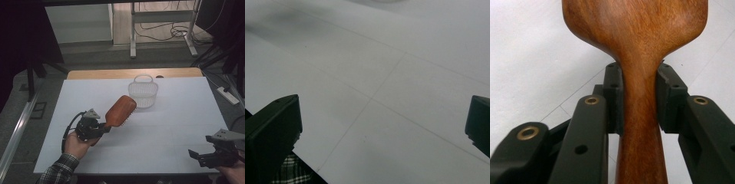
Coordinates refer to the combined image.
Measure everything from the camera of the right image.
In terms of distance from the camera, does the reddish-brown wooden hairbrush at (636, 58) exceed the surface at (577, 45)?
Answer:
No.
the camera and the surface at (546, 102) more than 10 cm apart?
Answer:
Yes.
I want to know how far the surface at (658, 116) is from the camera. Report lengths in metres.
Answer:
0.095 m.
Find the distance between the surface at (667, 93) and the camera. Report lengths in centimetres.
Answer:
About 8.2 cm from the camera.
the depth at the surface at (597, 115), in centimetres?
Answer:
About 7.0 cm.
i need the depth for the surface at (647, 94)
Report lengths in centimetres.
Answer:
9.7 cm.
